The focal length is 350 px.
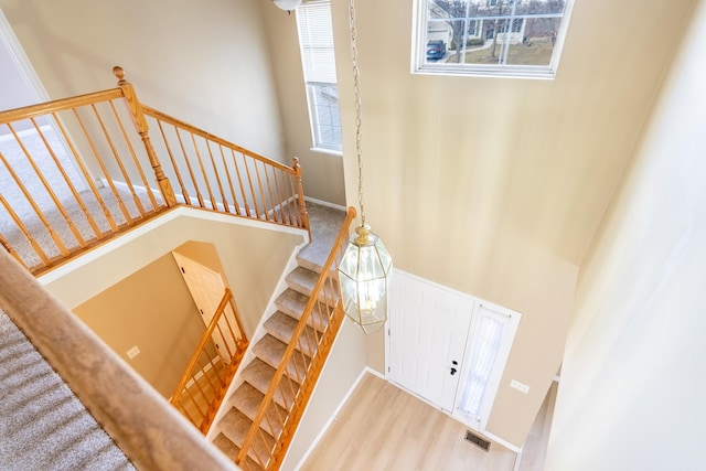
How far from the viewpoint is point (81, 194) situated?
11.3 ft

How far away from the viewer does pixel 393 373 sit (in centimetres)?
459

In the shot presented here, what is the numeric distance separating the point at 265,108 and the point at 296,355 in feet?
11.0

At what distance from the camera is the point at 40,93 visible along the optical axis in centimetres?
312

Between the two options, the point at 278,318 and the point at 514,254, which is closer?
the point at 514,254

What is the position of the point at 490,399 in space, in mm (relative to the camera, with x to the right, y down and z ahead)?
(1485, 1777, 3738)

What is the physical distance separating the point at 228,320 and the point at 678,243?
456 cm

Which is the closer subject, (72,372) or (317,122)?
(72,372)

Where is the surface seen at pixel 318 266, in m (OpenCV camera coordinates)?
(-0.43, 0.38, 4.25)

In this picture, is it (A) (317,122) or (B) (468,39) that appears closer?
(B) (468,39)

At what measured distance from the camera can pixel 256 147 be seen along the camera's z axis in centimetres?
492

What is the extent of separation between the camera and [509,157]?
2.41m

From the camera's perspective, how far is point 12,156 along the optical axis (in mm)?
3920

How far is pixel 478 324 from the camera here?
3416 millimetres

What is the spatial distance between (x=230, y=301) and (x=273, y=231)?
3.07 ft

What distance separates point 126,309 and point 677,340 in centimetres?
515

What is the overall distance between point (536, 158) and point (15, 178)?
128 inches

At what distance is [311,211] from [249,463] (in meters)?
3.27

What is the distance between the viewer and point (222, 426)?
13.0 ft

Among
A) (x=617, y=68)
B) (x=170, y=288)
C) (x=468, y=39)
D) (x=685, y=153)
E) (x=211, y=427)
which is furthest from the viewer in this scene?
(x=170, y=288)

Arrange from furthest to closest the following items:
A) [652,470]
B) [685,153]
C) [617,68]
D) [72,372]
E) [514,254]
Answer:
[514,254] → [617,68] → [685,153] → [652,470] → [72,372]

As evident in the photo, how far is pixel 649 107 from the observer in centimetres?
183

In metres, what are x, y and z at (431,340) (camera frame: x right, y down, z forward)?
(0.90, 1.19, 3.93)
